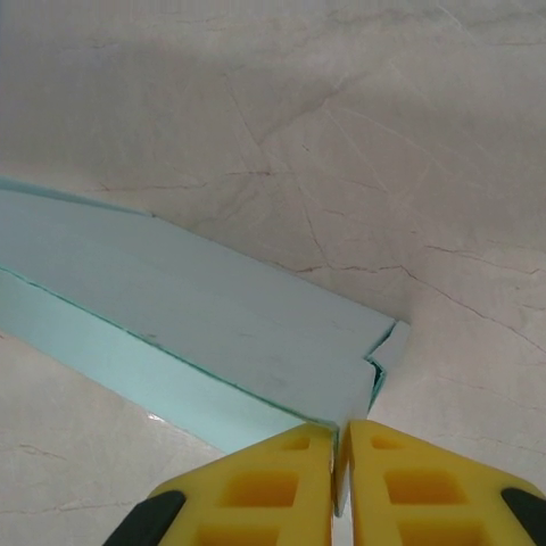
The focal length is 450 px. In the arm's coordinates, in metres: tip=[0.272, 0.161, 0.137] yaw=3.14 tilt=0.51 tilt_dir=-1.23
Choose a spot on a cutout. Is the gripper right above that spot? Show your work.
Cutout: pixel (418, 486)
Where the gripper would land: (387, 350)
Offset right in the picture ~ 0.016 m
Offset up in the picture ~ 0.000 m
Picture right, in the arm's axes = (cos(yaw), sin(yaw)) = (cos(3.14), sin(3.14)) = (-1.000, 0.002)
Picture up, in the arm's axes = (-sin(yaw), cos(yaw)) = (-0.002, -1.000)
Move = offset right * picture right + offset up * picture up = 0.016 * (-1.000, 0.002) + 0.000 * (-0.002, -1.000) = (-0.016, 0.000) m
New position = tip + move = (0.272, 0.161) + (-0.016, 0.000) = (0.256, 0.161) m
Length of the move = sqrt((-0.016)**2 + 0.000**2) = 0.016 m
Lined up (within 0.02 m)? 0.016 < 0.02, so yes
